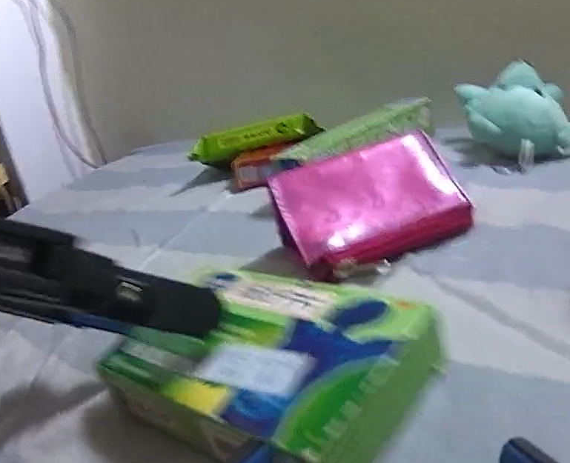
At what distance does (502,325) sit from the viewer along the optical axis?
0.705ft

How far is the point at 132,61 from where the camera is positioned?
2.487ft

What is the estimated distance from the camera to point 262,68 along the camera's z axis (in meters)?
0.65

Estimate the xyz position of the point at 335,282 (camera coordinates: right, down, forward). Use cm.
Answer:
(2.6, 2.7, 28.8)

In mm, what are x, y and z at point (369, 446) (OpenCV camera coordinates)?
(26, 68, 164)

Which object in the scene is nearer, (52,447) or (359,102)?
(52,447)

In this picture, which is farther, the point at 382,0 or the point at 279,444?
the point at 382,0

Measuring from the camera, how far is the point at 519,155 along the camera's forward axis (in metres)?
0.38

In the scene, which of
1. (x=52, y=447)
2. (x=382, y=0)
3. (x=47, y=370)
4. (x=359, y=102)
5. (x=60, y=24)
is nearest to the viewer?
(x=52, y=447)

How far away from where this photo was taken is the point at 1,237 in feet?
0.52

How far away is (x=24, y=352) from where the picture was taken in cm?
31.0

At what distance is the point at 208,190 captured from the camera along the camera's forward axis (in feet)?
1.65

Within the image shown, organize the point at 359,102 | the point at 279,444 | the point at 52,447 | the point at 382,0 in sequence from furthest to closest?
1. the point at 359,102
2. the point at 382,0
3. the point at 52,447
4. the point at 279,444

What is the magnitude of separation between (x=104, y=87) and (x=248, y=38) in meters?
0.29

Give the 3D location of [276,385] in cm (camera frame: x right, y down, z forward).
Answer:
(-0.3, 4.9, 17.3)

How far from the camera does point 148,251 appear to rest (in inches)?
15.86

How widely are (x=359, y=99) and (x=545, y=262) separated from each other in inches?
15.12

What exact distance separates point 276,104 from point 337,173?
1.221ft

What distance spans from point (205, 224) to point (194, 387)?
24.2cm

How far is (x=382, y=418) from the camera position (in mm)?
169

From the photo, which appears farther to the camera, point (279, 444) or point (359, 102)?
point (359, 102)

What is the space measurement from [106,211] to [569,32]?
1.531 ft

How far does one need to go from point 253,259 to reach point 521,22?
33.8 centimetres
